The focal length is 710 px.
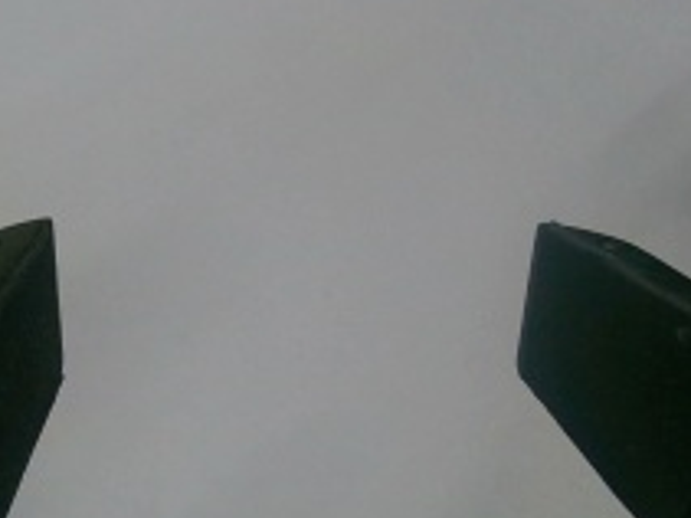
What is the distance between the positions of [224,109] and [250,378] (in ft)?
0.408

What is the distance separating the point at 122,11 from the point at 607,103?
25.2 cm

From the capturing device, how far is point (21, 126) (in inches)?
10.48

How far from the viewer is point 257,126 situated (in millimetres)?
307

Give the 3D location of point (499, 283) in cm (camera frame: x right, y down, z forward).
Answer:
(6.1, 1.0, 30.6)

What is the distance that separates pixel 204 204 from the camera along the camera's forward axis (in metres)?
0.276

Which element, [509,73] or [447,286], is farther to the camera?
[509,73]

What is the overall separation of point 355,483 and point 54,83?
19.8cm

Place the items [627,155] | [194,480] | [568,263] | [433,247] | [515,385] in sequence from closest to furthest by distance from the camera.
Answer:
1. [568,263]
2. [194,480]
3. [515,385]
4. [433,247]
5. [627,155]

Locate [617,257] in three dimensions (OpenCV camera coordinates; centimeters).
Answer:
(3.2, 0.0, 9.4)

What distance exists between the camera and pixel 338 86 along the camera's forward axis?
33.8 cm

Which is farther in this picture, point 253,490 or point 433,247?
point 433,247

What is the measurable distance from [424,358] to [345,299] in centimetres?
3.6

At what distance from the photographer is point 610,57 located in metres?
0.420

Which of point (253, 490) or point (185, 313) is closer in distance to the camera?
point (253, 490)

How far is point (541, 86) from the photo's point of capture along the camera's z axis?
0.386m

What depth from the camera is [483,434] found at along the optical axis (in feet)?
0.868

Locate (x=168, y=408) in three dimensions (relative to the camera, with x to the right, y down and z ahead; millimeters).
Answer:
(-58, 49, 228)

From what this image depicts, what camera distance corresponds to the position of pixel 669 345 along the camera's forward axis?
0.277 ft

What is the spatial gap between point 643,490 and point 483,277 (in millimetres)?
218

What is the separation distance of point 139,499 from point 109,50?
0.638 ft

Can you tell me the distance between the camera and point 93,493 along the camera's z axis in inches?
8.12

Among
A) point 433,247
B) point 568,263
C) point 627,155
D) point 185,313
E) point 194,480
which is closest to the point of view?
point 568,263
